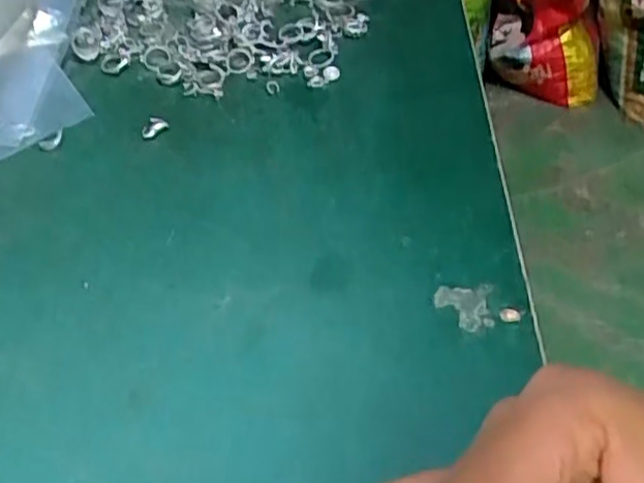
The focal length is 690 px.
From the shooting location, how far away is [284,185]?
448 mm

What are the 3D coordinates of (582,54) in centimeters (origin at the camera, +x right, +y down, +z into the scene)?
(60.8, -43.9, 165.7)

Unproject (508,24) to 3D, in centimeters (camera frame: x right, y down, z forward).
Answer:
(43.8, -51.3, 165.5)

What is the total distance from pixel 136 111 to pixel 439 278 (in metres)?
0.254

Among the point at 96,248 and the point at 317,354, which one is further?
the point at 96,248

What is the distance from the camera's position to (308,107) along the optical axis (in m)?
0.513

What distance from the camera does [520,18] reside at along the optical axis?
1.640 meters

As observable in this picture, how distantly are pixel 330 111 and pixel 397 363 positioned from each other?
0.213 metres

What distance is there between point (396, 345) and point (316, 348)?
0.043 meters

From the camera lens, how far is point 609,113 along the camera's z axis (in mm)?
1702

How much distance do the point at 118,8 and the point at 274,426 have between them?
0.408m

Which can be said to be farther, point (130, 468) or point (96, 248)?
point (96, 248)

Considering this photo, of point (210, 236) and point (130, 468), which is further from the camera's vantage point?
point (210, 236)

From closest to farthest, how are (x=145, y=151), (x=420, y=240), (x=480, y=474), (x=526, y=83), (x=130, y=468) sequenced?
(x=480, y=474)
(x=130, y=468)
(x=420, y=240)
(x=145, y=151)
(x=526, y=83)

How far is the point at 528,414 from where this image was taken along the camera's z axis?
16.7cm

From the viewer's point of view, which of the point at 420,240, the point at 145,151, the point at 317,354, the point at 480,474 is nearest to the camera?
the point at 480,474

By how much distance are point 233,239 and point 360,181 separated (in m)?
0.092

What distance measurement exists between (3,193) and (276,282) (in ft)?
0.652

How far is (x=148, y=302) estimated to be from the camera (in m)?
0.396

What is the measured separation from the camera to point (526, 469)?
15.6 cm

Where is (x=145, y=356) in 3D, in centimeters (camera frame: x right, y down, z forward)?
(-9.6, 6.2, 37.4)

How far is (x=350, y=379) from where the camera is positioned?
362mm

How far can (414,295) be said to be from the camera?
396 millimetres
